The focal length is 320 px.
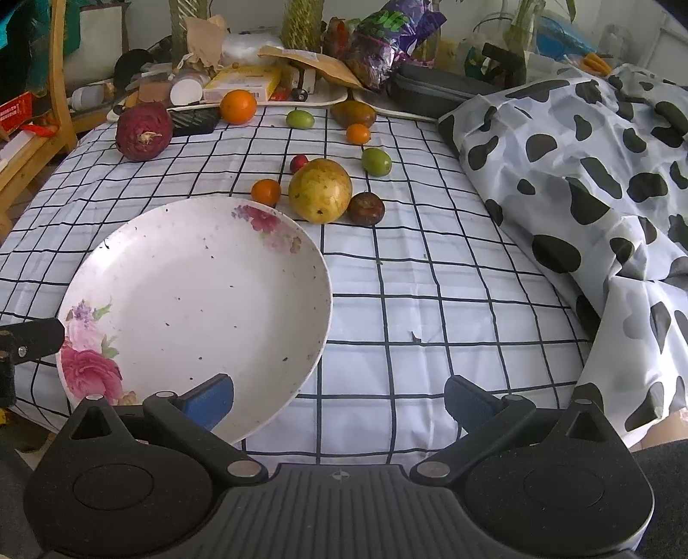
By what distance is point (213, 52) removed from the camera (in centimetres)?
40.0

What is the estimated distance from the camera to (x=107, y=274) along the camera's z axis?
0.685ft

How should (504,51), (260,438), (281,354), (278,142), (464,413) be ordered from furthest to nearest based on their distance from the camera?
(504,51) → (278,142) → (281,354) → (260,438) → (464,413)

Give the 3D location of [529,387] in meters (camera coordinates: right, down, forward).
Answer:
(0.146, 0.068, 0.211)

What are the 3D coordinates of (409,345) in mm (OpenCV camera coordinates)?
(49, 32, 224)

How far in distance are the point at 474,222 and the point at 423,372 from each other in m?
0.19

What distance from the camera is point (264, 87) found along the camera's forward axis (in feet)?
1.33

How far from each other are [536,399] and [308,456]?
17.3 centimetres

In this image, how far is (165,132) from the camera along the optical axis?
0.31 metres

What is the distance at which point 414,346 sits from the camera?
22.3 centimetres

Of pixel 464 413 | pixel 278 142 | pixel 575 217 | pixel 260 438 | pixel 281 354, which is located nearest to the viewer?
pixel 464 413

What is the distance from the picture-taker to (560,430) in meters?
0.06

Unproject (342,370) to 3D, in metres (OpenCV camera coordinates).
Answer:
(0.001, 0.046, 0.208)

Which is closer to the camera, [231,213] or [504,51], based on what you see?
[231,213]

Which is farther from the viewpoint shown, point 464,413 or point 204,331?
point 204,331

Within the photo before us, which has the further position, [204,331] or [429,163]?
[429,163]

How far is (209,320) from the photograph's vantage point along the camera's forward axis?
0.21 metres

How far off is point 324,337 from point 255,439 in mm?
76

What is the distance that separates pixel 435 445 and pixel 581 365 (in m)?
0.16

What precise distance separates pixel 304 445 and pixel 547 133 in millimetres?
443

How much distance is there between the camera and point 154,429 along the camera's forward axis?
7.2 centimetres

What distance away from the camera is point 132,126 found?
27.8cm

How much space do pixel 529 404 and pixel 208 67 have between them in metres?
0.59
